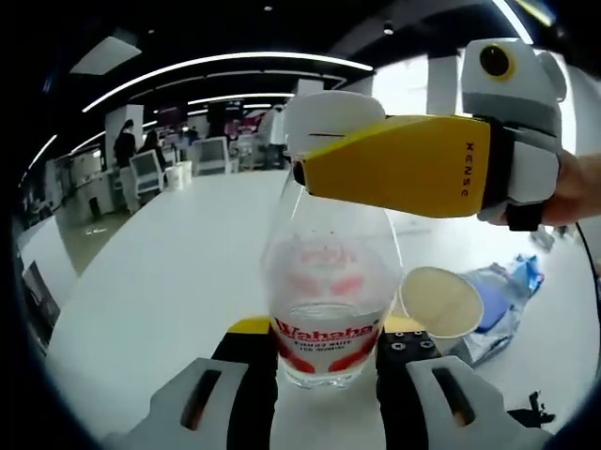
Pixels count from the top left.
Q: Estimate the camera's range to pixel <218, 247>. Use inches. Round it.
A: Somewhere near 11 inches.
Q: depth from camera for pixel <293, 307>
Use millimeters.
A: I'd estimate 71 millimeters.
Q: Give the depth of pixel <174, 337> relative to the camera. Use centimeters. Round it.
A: I'd say 14 centimeters.
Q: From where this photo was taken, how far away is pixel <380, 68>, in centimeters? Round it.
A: 304 centimeters from the camera.
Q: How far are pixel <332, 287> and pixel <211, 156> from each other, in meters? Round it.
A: About 2.40 meters, straight-line.
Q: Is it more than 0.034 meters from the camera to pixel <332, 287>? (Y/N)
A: Y
